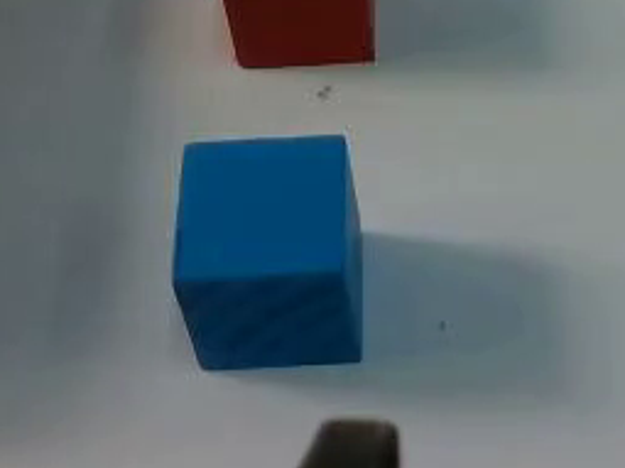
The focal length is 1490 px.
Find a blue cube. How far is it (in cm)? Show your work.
Pixel: (265, 219)
Endpoints: (263, 141), (271, 366)
Span in pixels = sqrt((271 - 263)^2 + (366 - 141)^2) = 225 px
Physical span: about 6.7 cm
Depth = focal length * physical span / span in pixels = 1490 * 6.7 / 225 = 44.4 cm
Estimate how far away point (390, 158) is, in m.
0.501
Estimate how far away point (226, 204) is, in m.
0.427
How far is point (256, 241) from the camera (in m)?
0.418
